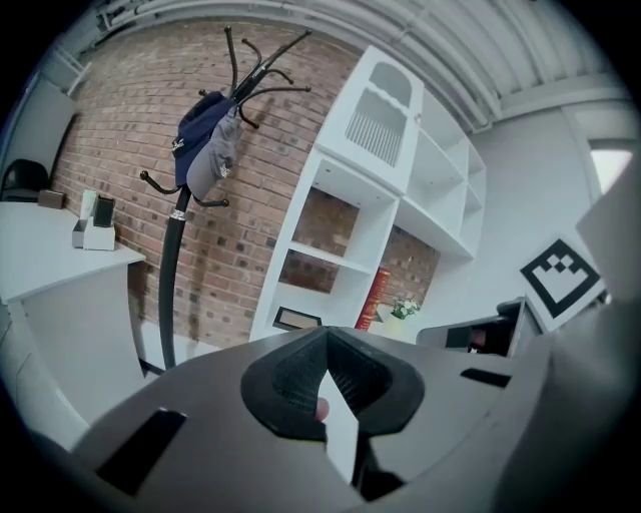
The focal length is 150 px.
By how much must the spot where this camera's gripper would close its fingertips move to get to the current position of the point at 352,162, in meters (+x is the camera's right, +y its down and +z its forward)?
(0.068, -0.292, 0.241)

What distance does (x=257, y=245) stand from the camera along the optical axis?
24.15 inches

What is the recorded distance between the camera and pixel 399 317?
61.5 cm

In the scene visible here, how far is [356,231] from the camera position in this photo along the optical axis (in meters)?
0.601

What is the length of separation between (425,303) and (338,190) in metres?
0.906

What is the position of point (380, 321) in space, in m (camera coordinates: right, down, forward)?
(0.244, 0.283, 0.586)

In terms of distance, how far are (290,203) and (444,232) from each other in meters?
0.623

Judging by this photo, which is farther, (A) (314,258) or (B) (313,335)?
(A) (314,258)

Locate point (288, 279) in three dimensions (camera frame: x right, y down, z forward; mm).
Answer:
(-154, 112, 672)

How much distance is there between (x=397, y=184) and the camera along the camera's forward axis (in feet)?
1.285

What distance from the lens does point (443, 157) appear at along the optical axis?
1.585 feet

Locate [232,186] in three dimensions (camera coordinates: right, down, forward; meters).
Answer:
(-0.375, -0.284, 0.544)

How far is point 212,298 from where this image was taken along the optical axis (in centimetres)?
58.5

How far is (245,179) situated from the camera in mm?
554

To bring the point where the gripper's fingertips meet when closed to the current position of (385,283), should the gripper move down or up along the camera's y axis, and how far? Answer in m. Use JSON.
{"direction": "down", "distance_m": 0.037}

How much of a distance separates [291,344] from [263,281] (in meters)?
0.619

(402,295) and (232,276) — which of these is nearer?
(232,276)

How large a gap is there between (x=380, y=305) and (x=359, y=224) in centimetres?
49.3

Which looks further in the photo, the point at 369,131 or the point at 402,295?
the point at 402,295

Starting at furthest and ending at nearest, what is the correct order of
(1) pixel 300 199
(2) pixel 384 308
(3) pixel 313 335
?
(2) pixel 384 308
(1) pixel 300 199
(3) pixel 313 335

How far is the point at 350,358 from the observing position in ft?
0.256

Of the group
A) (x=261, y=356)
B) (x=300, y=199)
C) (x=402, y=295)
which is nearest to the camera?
(x=261, y=356)

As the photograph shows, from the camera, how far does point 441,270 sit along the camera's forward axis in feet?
2.710

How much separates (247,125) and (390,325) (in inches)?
44.12

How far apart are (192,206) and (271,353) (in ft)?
2.384

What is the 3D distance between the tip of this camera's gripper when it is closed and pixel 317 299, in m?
0.545

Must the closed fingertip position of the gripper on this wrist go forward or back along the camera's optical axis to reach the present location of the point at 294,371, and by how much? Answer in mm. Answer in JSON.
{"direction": "back", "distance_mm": 42}
